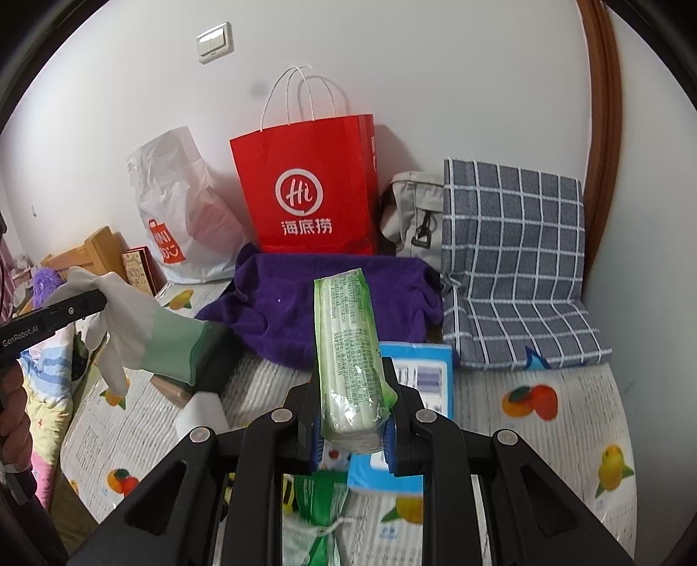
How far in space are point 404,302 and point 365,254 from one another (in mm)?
122

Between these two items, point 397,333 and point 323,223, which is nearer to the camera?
point 397,333

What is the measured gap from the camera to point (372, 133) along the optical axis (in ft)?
1.348

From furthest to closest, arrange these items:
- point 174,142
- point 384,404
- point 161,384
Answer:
point 174,142, point 161,384, point 384,404

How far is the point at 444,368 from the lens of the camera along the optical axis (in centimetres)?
25.5

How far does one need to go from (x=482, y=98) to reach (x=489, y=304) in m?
0.383

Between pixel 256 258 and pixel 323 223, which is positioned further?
pixel 256 258

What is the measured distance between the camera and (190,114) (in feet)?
1.414

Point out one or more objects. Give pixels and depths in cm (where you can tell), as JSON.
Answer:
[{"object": "purple towel", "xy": [305, 305], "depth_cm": 42.7}, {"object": "red paper bag", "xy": [305, 187], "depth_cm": 41.3}, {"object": "blue box", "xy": [418, 383]}, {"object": "green tissue pack", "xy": [349, 348], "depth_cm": 9.9}]

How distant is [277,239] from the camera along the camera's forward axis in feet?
1.623

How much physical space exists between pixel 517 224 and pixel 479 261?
0.085 meters

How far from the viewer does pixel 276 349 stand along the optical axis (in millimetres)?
336

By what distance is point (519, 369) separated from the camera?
0.289 meters

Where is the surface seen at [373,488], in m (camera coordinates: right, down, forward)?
(0.015, 0.156, 0.176)

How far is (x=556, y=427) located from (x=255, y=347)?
406 mm

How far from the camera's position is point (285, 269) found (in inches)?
19.31

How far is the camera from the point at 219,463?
0.062 m

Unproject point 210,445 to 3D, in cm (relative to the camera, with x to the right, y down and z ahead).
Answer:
(-4.2, 4.3, 6.1)
